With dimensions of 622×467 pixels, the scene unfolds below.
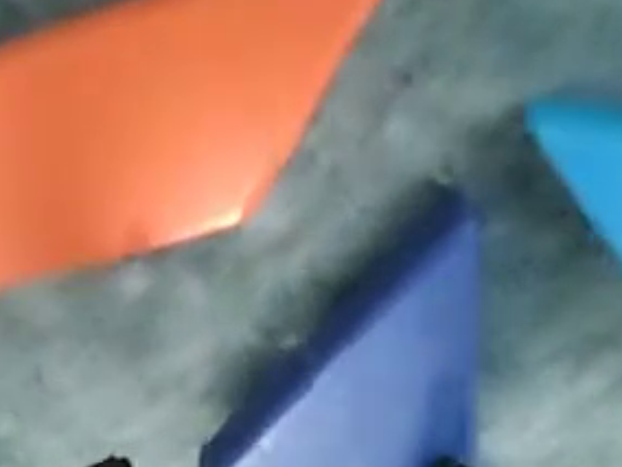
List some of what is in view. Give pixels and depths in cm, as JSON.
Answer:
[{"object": "orange parallelogram", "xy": [141, 112], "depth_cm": 10.2}, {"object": "dark blue triangle", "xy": [369, 415], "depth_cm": 11.8}]

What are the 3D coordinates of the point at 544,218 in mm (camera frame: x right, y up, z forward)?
(26, 2, 115)

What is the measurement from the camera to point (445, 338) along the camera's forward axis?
0.376 ft

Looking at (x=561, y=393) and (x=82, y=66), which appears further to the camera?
(x=561, y=393)

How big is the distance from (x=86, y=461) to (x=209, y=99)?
0.197 feet

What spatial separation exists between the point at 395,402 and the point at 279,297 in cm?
1.9

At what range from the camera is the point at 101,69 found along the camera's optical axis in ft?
0.328

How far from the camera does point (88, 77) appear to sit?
10.0 centimetres

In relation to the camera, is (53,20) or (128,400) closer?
(53,20)

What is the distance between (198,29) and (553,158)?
1.47 inches

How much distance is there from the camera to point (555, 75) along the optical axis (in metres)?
0.107

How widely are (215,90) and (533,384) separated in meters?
0.055

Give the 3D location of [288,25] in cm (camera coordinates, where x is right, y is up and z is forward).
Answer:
(-0.2, 2.0, 9.7)

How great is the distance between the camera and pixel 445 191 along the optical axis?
0.373 ft

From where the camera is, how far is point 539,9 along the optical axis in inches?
4.12

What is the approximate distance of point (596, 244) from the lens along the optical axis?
0.380 ft

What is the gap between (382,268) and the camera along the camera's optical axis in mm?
117
